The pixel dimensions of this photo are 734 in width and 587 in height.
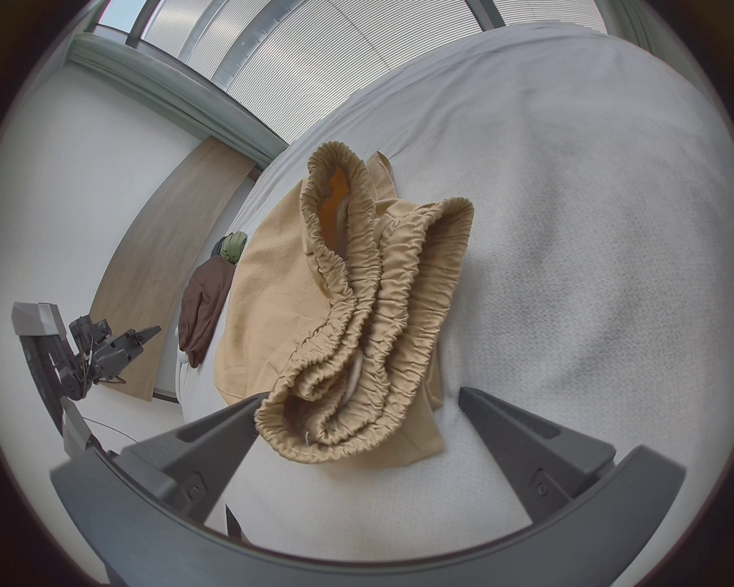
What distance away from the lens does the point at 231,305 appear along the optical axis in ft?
0.570

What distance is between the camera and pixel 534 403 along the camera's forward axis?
58 mm

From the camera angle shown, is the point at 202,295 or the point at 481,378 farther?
the point at 202,295

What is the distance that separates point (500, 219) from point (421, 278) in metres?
0.064

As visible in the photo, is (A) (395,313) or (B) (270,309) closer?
(A) (395,313)

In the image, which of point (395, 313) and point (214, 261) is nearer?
point (395, 313)

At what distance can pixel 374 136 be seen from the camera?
0.823 feet

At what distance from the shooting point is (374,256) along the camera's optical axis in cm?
8.1

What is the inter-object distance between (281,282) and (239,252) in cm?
42.2

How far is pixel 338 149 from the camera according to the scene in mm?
79

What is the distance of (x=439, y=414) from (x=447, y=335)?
3.9cm

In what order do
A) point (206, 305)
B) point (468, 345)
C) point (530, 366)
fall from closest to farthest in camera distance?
point (530, 366) → point (468, 345) → point (206, 305)

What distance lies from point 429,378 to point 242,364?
157 millimetres

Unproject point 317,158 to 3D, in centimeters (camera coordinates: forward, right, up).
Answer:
(7.8, -2.2, 6.2)

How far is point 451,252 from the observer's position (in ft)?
0.277

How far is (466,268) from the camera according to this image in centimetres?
10.0

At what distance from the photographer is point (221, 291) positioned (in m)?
0.425

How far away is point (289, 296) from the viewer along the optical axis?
0.507 feet

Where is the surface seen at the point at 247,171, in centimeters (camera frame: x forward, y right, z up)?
(107.3, -79.3, 81.5)

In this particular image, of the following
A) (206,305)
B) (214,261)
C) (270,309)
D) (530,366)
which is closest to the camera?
(530,366)

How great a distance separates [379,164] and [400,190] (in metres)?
0.037

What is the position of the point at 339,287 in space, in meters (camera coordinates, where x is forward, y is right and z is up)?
(0.081, -0.011, 0.002)

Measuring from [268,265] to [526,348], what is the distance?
205 millimetres
